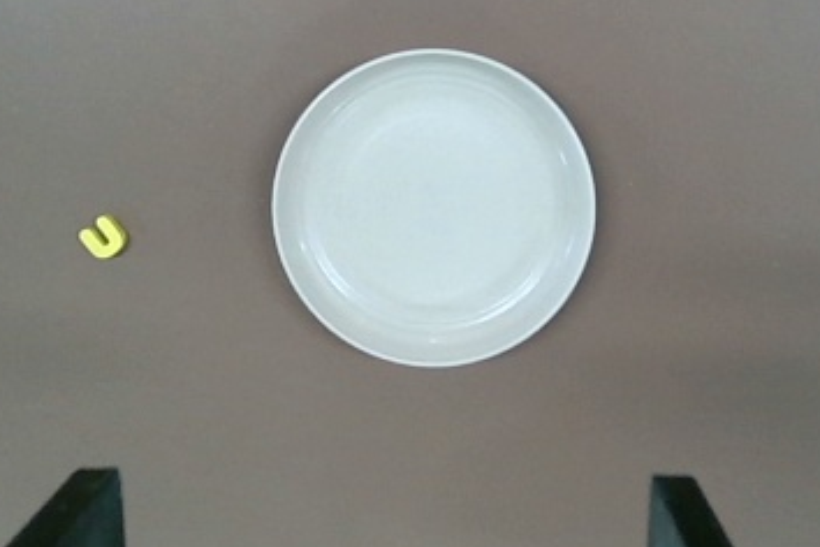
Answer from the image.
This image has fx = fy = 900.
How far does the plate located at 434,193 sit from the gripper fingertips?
40.9 cm
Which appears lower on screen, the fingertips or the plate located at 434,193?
the fingertips
